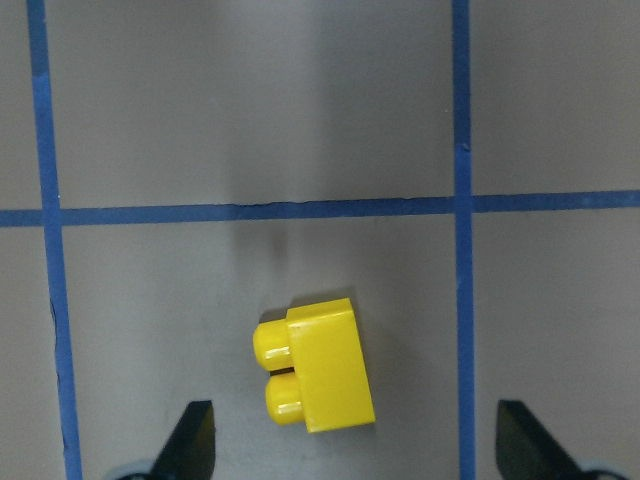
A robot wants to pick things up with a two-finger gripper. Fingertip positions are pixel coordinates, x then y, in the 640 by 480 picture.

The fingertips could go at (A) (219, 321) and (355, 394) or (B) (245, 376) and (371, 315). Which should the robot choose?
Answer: B

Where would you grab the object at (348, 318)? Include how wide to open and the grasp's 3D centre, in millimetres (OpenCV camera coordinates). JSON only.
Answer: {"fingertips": [[244, 372], [379, 346]], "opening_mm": 80, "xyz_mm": [-6, 68, 269]}

